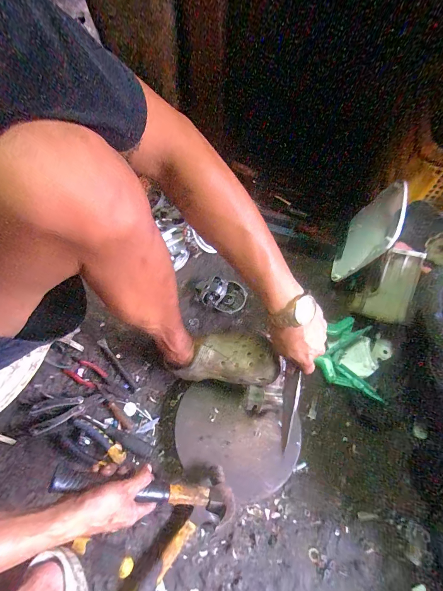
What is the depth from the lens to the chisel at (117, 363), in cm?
68.2
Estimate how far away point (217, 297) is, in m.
0.719
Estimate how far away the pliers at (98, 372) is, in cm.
65.5
